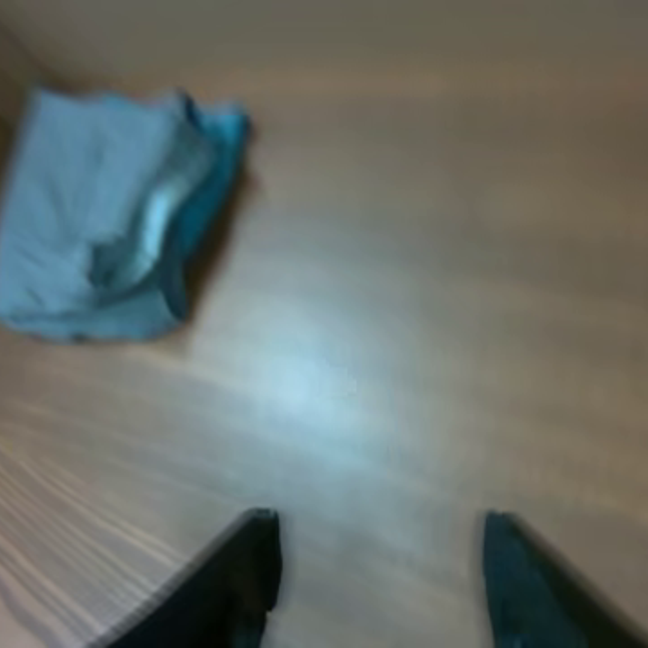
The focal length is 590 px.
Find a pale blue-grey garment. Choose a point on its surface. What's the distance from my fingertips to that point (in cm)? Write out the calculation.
Where the fingertips would meet: at (380, 537), depth ≈ 9.5 cm
Pale blue-grey garment: at (121, 179), depth ≈ 56.8 cm
Ahead = object depth - fingertip depth = 56.8 - 9.5 = 47.3 cm
Right of the fingertips ≈ -25.4 cm
Down from the fingertips ≈ -17.5 cm
Distance = √(ahead² + right² + down²) = √(47.3² + (-25.4)² + (-17.5)²) = 56.5 cm
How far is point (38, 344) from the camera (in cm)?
63.7
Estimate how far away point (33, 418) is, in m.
0.59
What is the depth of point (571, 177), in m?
0.48
